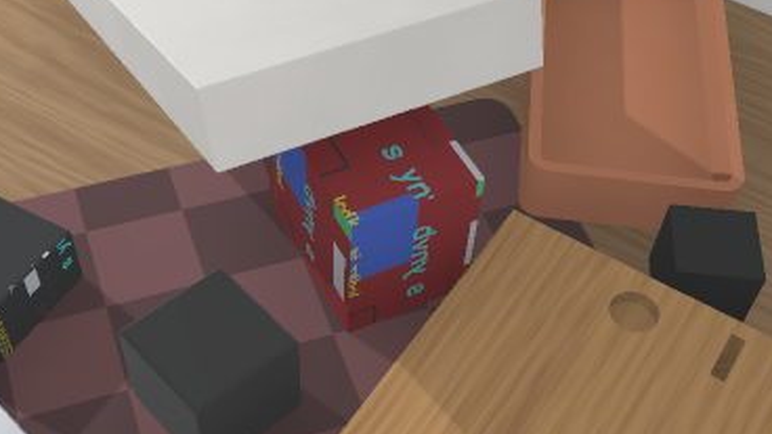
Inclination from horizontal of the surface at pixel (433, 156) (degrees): 0
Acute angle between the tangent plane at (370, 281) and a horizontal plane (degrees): 90
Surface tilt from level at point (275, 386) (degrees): 90
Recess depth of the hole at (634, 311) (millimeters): 6
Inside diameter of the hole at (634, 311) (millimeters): 17
